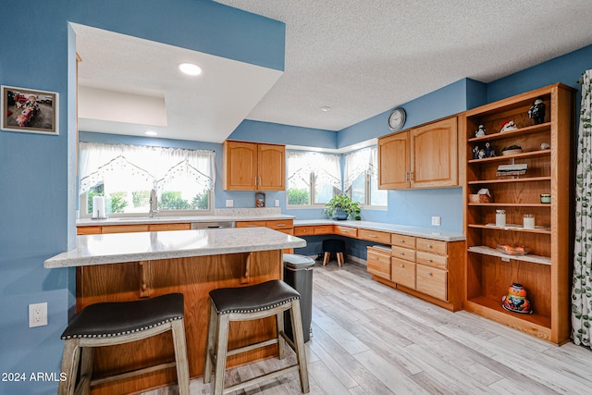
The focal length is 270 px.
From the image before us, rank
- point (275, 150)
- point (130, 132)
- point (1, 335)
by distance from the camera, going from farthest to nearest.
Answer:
point (275, 150) > point (130, 132) > point (1, 335)

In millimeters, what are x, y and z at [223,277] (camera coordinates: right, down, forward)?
(-511, 560, 1873)

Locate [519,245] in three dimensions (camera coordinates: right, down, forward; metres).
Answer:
(2.32, 0.50, 2.77)

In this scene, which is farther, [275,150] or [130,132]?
[275,150]

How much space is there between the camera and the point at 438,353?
211 centimetres

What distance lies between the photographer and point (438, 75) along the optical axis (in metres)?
2.87

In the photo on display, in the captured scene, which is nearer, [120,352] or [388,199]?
[120,352]

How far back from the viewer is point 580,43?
7.50 ft

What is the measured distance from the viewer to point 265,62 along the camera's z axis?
1.92m

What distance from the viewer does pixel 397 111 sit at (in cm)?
382

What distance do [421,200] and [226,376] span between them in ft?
10.8

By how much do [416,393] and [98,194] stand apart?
4433 millimetres

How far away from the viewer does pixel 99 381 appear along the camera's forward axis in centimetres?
147

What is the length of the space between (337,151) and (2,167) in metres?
4.76

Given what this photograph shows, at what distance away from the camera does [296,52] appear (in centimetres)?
237

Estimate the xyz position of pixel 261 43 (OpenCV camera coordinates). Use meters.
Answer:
(-0.25, -1.11, 1.91)

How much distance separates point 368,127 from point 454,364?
3426 millimetres

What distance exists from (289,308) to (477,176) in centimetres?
275

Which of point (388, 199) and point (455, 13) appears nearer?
point (455, 13)

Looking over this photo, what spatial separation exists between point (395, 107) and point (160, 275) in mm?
3631

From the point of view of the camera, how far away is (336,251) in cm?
484

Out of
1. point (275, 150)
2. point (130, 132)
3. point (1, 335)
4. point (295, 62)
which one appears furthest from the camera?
point (275, 150)

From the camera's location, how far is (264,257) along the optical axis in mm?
1993
